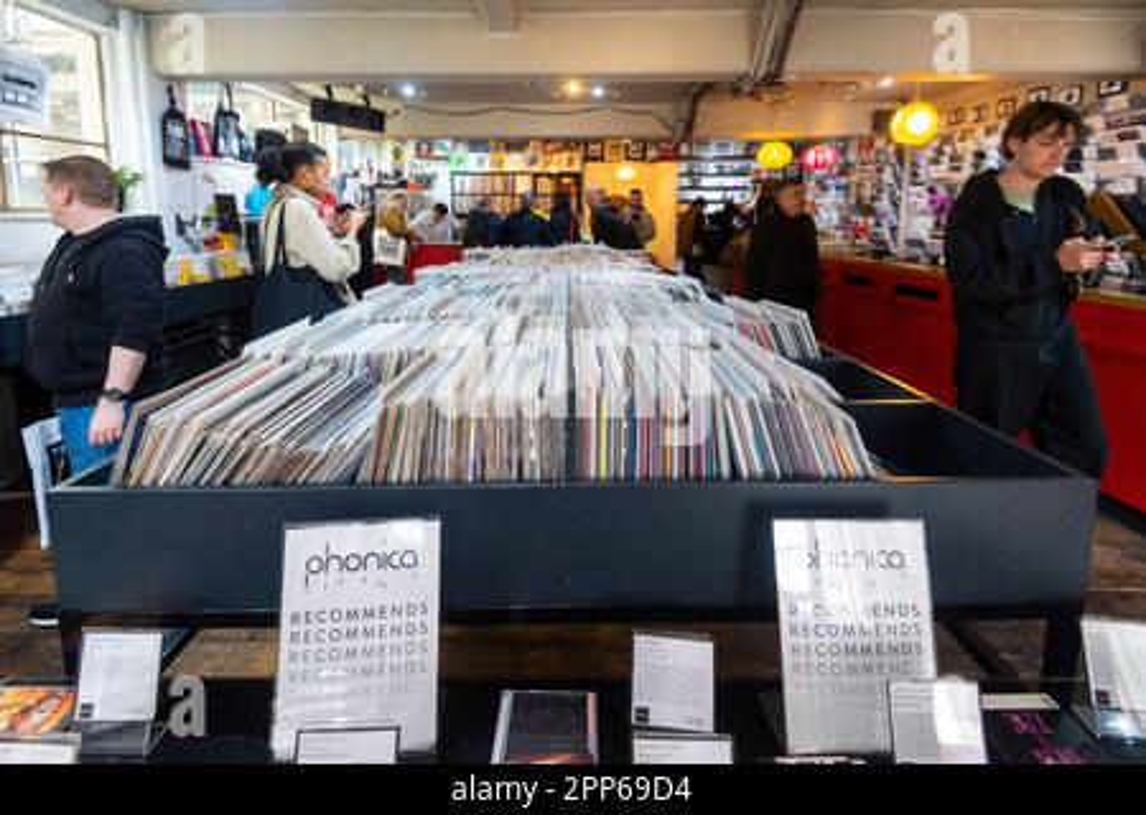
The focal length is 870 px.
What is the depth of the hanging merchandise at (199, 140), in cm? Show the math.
Opposite edges: (200, 119), (202, 157)
True span: about 30.1 cm
Span in pixels = sqrt((202 - 200)^2 + (157 - 119)^2) = 38 px
Distance = focal length * true span / span in pixels = 870 * 30.1 / 38 = 689.1 cm
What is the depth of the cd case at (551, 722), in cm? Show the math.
Opposite edges: (495, 727), (598, 727)
True span: about 11.7 cm
Span in pixels = 598 - 495 = 103 px
Distance = focal length * true span / span in pixels = 870 * 11.7 / 103 = 98.8 cm
